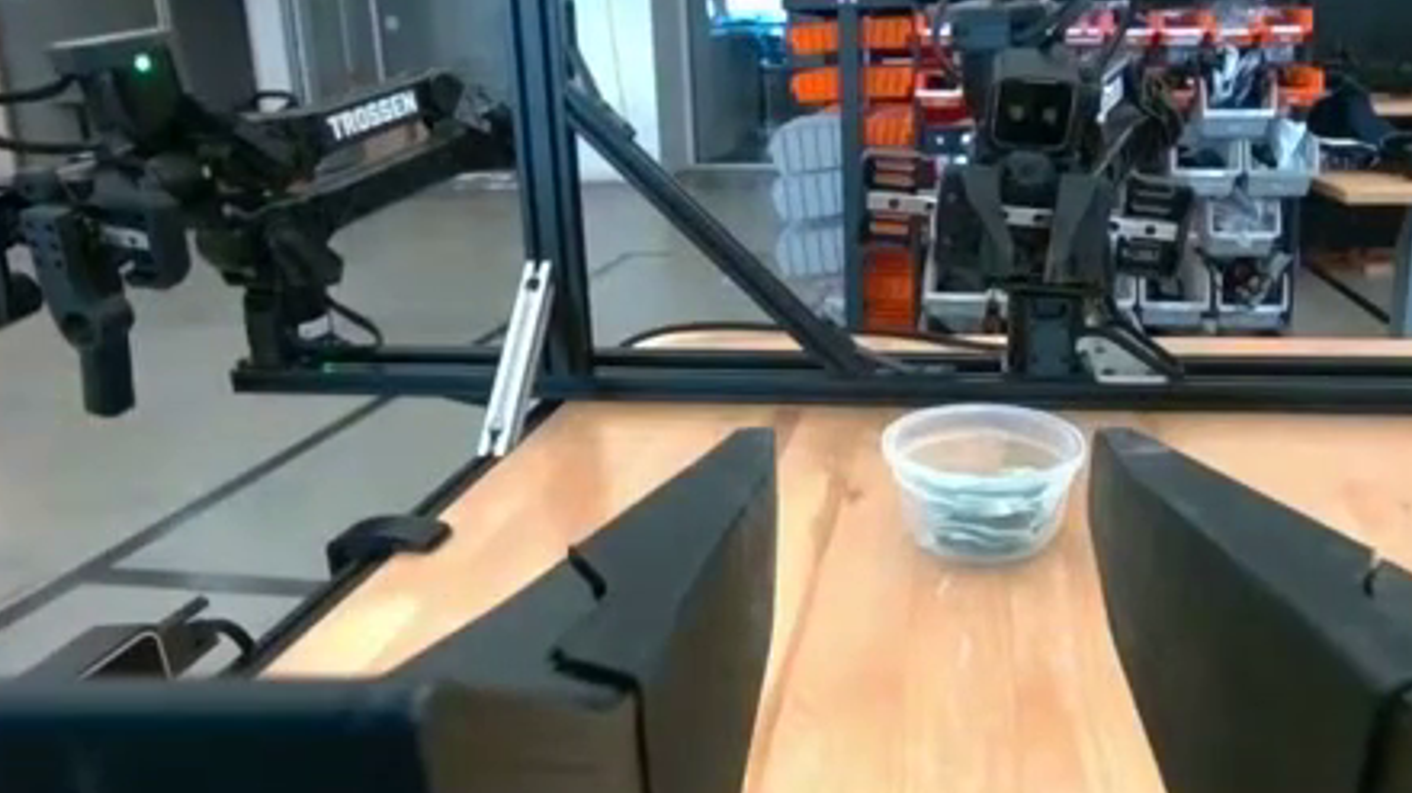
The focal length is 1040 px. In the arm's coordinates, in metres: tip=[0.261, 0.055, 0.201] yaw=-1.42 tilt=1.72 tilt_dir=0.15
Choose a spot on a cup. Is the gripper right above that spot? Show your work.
Cup: pixel (980, 479)
Going straight down, the gripper lands: below the picture
Offset right in the picture ≈ 0.053 m
Offset up in the picture ≈ 0.366 m
Picture right, in the arm's axes = (cos(yaw), sin(yaw)) = (cos(-1.42), sin(-1.42)) = (0.150, -0.989)
Picture up, in the arm's axes = (-sin(yaw), cos(yaw)) = (0.989, 0.150)
Move = offset right × picture right + offset up × picture up = 0.053 × (0.150, -0.989) + 0.366 × (0.989, 0.150) = (0.370, 0.002) m
Goal = tip + move = (0.261, 0.055) + (0.370, 0.002) = (0.631, 0.057) m
Distance to move = √(0.370² + 0.002²) = 0.370 m
Lined up (within 0.02 m)? 0.370 ≥ 0.02, so no
